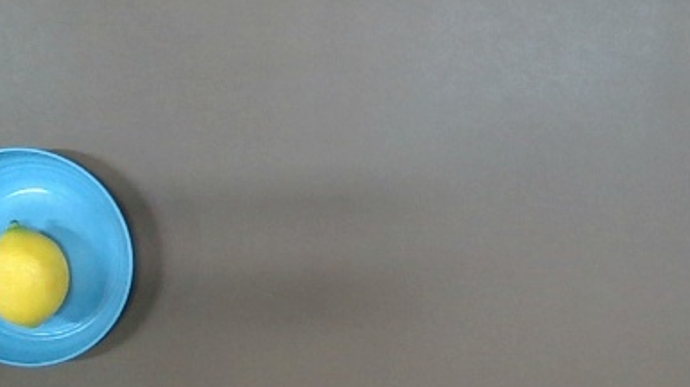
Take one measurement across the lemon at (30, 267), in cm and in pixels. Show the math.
Real size ≈ 7.8 cm
Edges: (5, 320), (46, 236)
Size in pixels = sqrt((46 - 5)^2 + (320 - 236)^2) = 93 px
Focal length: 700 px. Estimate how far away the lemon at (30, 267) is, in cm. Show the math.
Distance = focal length * real size / size in pixels = 700 * 7.8 / 93 = 58.7 cm
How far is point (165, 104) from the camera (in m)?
0.62
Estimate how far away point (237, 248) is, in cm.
63.2
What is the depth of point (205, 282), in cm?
63.7
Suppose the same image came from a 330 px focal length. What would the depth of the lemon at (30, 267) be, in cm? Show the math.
Distance = focal length * real size / size in pixels = 330 * 7.8 / 93 = 27.7 cm
